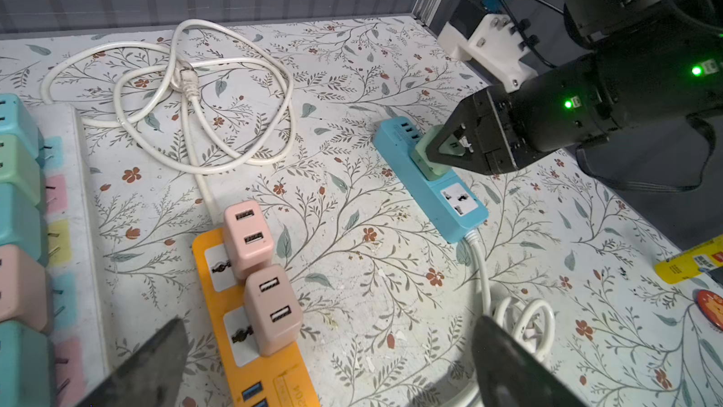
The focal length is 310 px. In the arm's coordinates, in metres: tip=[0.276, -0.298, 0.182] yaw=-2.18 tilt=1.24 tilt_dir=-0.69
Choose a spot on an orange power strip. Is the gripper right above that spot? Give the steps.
Orange power strip: pixel (275, 401)
Where the gripper would land: (276, 401)
Offset right in the image ≈ -0.001 m
Offset up in the image ≈ -0.001 m
Image right, in the arm's axes = (cos(yaw), sin(yaw)) = (cos(-2.18), sin(-2.18)) = (-0.572, -0.820)
Image up, in the arm's axes = (-sin(yaw), cos(yaw)) = (0.820, -0.572)
Move = offset right * image right + offset up * image up = -0.001 * (-0.572, -0.820) + (-0.001) * (0.820, -0.572) = (0.000, 0.001) m
Target = tip + move = (0.276, -0.298) + (0.000, 0.001) = (0.276, -0.297) m
Length of the move = sqrt(0.000^2 + 0.001^2) = 0.001 m
Lined up (within 0.02 m)? 0.001 < 0.02, so yes
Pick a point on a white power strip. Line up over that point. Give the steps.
White power strip: pixel (79, 335)
Where the gripper would land: (276, 401)
Offset right in the image ≈ -0.127 m
Offset up in the image ≈ 0.028 m
Image right, in the arm's axes = (cos(yaw), sin(yaw)) = (cos(-2.18), sin(-2.18)) = (-0.572, -0.820)
Image up, in the arm's axes = (-sin(yaw), cos(yaw)) = (0.820, -0.572)
Move = offset right * image right + offset up * image up = -0.127 * (-0.572, -0.820) + 0.028 * (0.820, -0.572) = (0.096, 0.088) m
Target = tip + move = (0.276, -0.298) + (0.096, 0.088) = (0.372, -0.210) m
Length of the move = sqrt(0.096^2 + 0.088^2) = 0.130 m
Already lined up (within 0.02 m)? 0.130 >= 0.02, so no
